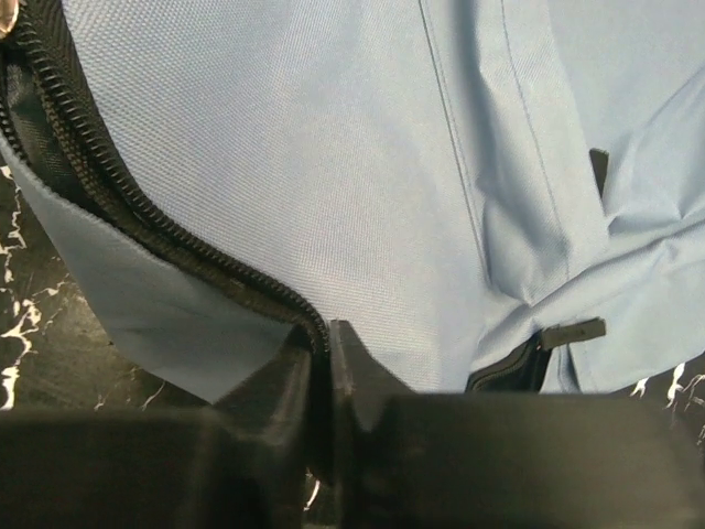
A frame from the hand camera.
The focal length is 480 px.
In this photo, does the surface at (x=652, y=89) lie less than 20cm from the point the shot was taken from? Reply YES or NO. NO
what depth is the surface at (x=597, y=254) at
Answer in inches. 9
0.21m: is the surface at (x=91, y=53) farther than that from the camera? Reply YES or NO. NO
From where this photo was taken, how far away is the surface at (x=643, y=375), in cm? 31
